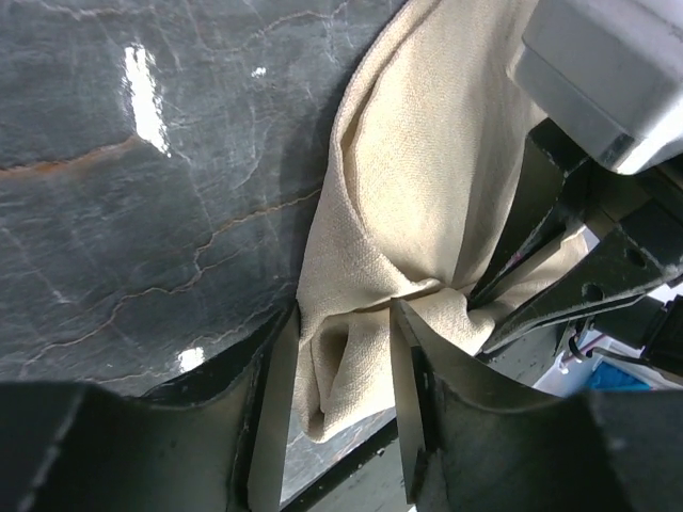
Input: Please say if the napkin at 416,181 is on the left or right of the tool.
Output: right
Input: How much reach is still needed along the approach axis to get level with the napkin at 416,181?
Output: approximately 0.048 metres
